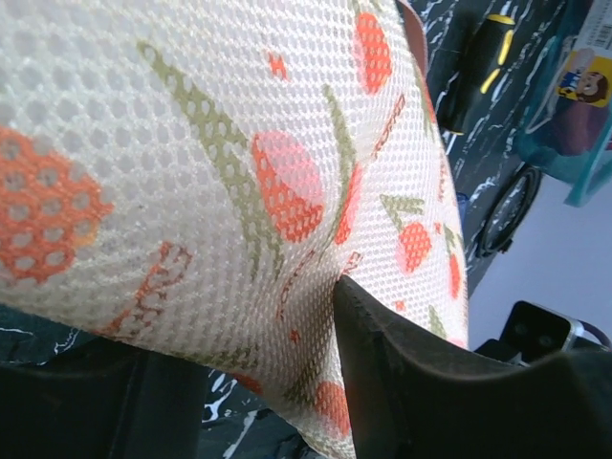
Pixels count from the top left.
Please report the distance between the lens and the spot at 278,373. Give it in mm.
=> 119 millimetres
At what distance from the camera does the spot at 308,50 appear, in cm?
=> 10.2 centimetres
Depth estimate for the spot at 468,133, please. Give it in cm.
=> 37.9 centimetres
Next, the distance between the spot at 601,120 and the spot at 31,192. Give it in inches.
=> 18.6 inches
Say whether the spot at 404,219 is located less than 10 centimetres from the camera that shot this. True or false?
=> False
